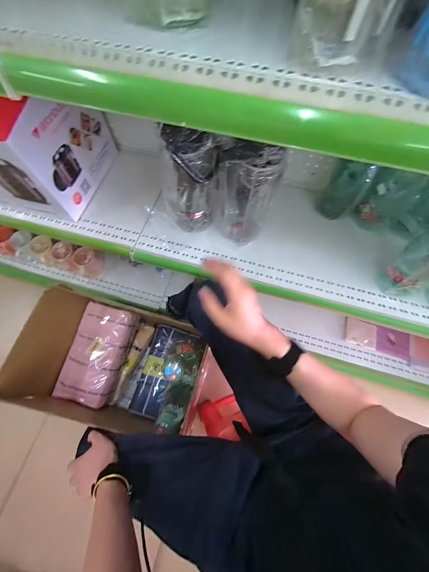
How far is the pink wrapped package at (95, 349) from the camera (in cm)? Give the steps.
Opposite edges: (114, 308), (77, 403)
Physical size: about 37.6 cm
Size in the image = sqrt((114 - 77)^2 + (403 - 308)^2) = 102 px
Focal length: about 230 px
Distance from the camera = focal length * physical size / size in the image = 230 * 37.6 / 102 = 84.8 cm
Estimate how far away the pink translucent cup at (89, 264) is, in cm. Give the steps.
Opposite edges: (72, 262), (104, 262)
Physical size: about 13.5 cm
Size in the image = 104 - 72 = 32 px
Distance from the camera = focal length * physical size / size in the image = 230 * 13.5 / 32 = 97.0 cm
